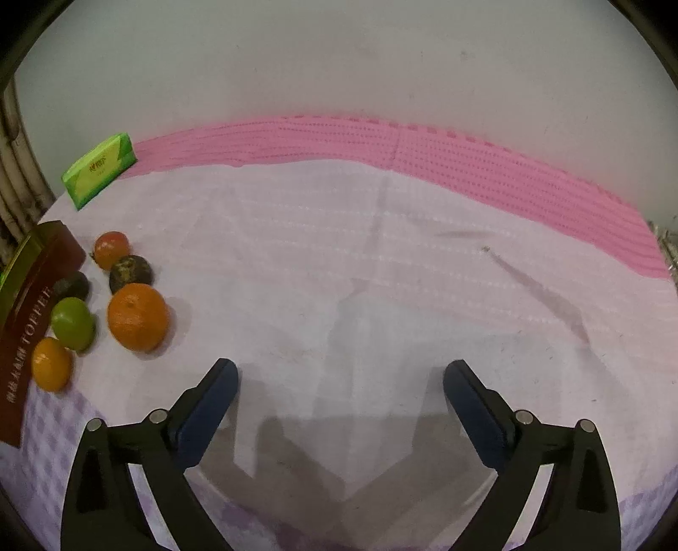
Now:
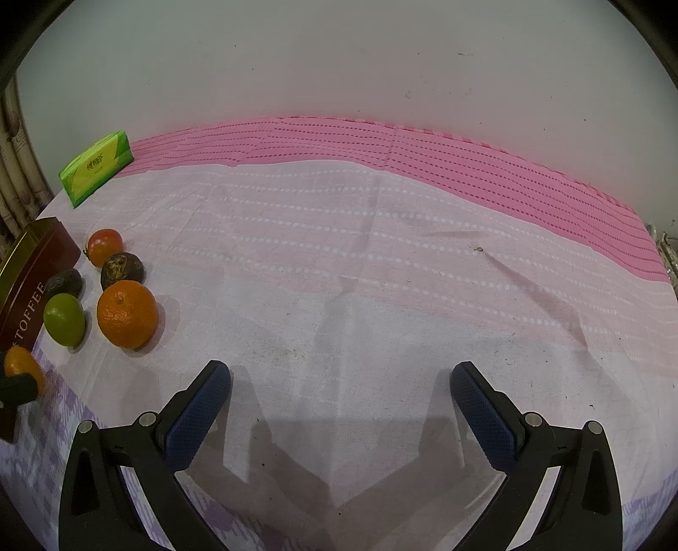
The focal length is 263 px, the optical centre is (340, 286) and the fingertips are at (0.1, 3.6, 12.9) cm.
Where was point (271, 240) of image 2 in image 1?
[282, 242]
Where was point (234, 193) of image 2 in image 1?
[242, 194]
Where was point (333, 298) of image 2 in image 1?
[345, 299]
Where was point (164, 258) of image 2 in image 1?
[174, 260]
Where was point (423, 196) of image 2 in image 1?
[429, 196]
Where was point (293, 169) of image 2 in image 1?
[300, 170]
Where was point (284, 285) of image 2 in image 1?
[297, 286]
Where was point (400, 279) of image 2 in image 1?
[411, 279]
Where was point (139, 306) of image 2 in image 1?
[151, 309]
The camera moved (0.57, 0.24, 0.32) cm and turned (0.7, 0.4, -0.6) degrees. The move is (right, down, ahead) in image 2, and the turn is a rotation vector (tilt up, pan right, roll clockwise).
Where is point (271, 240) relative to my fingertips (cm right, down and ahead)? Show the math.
Match in image 1: (282, 242)
Lens distortion: small
Without the rotation = (282, 242) rotated by (-0.7, -0.4, 0.6) degrees = (281, 245)
Disparity in x = 281 - 271 = 10 px
Pixels from centre = 281 - 340 = -59 px
Depth = (focal length · move right - pixels from centre · move ahead) / disparity = (263 · 0.57 - (-59) · 0.32) / 10 = (149.91 - (-18.88)) / 10 = 168.79 / 10 = 16.9 cm
Right of the camera ≈ -4.6 cm
Down from the camera ≈ -3.0 cm
From the fingertips = (right, down, depth) - fingertips = (-4.6, -3.0, 16.9) - (0.1, 3.6, 12.9) = (-4.7, -6.6, 4.0) cm
If I closed now, would that point be between the fingertips? no
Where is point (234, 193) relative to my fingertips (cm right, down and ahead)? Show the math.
Match in image 1: (242, 194)
Lens distortion: too large to triangulate
Depth by eye ≈ 19.9 cm
Right of the camera ≈ -9.0 cm
Down from the camera ≈ -7.9 cm
From the fingertips = (right, down, depth) - fingertips = (-9.0, -7.9, 19.9) - (0.1, 3.6, 12.9) = (-9.1, -11.5, 7.0) cm
If I closed now, would that point be between the fingertips? no
